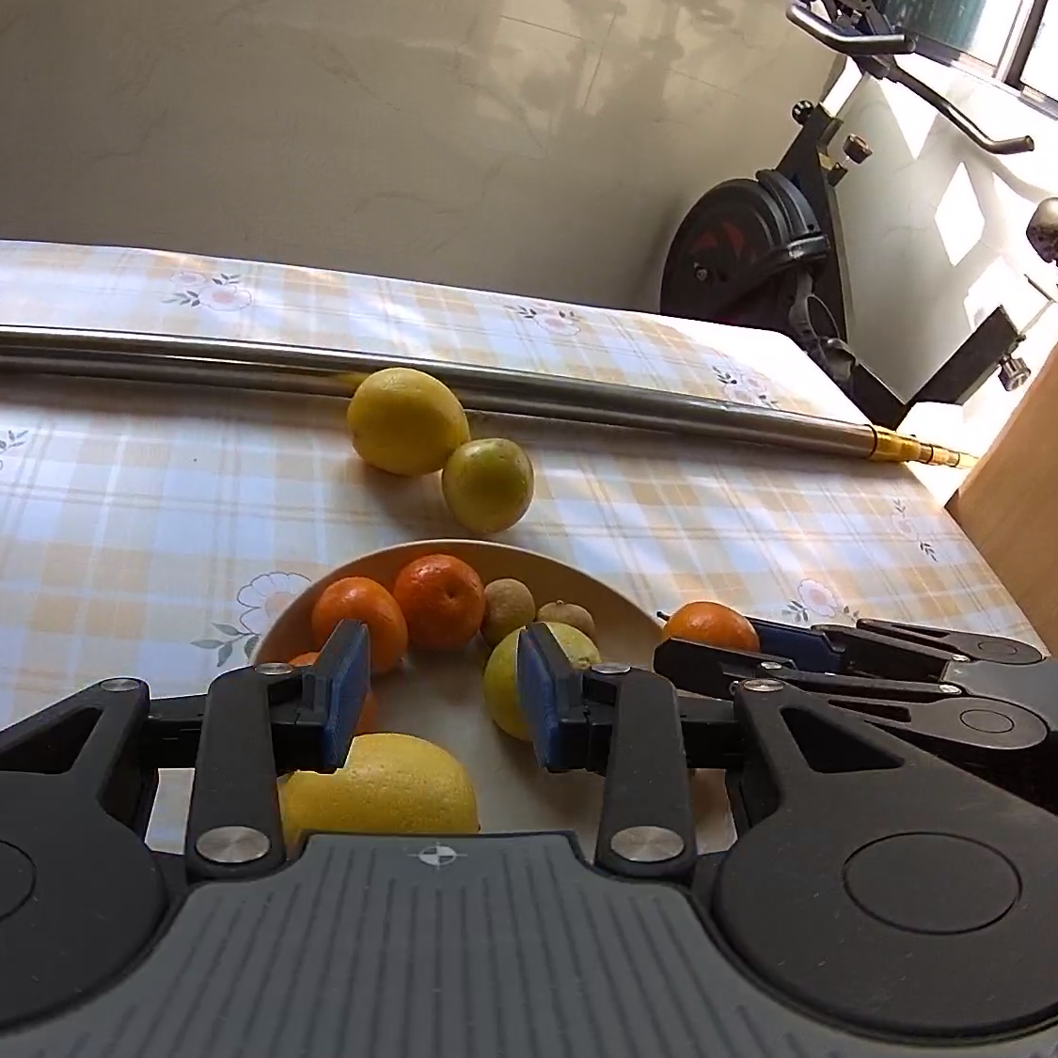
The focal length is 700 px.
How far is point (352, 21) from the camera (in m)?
1.195
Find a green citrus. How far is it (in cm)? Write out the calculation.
Pixel: (488, 485)
Edge pixels: (471, 441), (507, 529)
Apparent size = sqrt((507 - 471)^2 + (529 - 441)^2) = 95 px
Physical size ≈ 4.6 cm
Distance = focal length * physical size / apparent size = 700 * 4.6 / 95 = 33.9 cm
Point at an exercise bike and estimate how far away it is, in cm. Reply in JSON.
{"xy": [782, 260], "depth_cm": 115.5}
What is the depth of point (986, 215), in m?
0.970
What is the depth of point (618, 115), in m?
1.408
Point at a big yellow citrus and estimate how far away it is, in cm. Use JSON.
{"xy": [380, 786], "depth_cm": 18.7}
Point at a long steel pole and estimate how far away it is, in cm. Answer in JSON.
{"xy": [265, 372], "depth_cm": 39.3}
